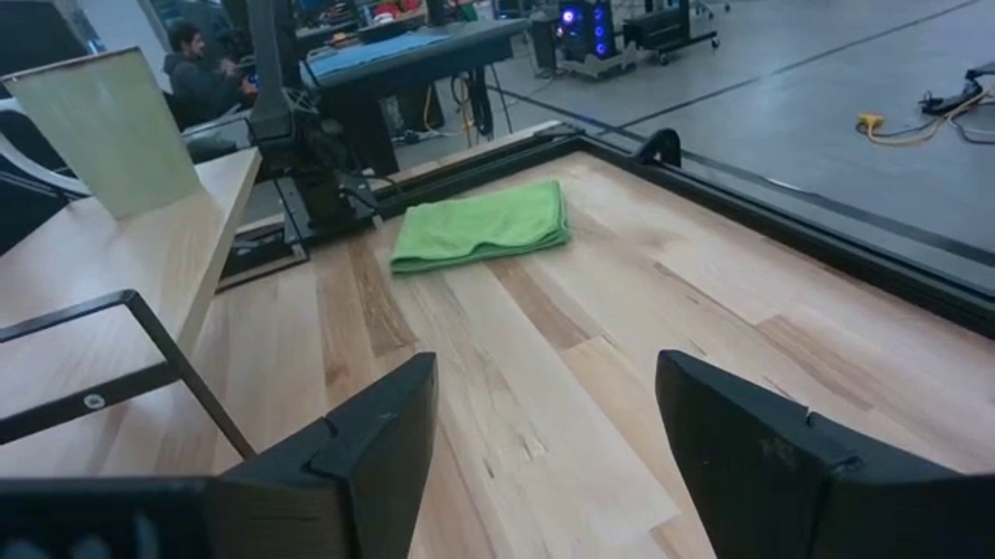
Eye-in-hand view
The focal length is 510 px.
Relative to the gripper, the black frame rail @ (x=67, y=409) is on the left.
For pointing at the black frame rail @ (x=67, y=409), the required shift in the wrist image is down.
In the pointing direction, the distance still to close between the jaws and the black frame rail @ (x=67, y=409) is 82 millimetres.
